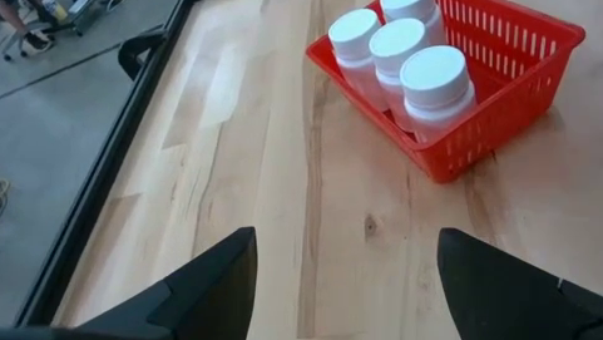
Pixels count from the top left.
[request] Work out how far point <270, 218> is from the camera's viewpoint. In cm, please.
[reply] About 30.4 cm from the camera.
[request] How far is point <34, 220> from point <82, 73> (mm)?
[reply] 1487 mm or so.
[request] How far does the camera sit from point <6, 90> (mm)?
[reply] Roughly 3785 mm.
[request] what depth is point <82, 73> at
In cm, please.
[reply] Looks like 323.7 cm.
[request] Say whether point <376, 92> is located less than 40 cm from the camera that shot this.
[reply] yes
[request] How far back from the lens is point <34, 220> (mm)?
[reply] Looks like 2205 mm.
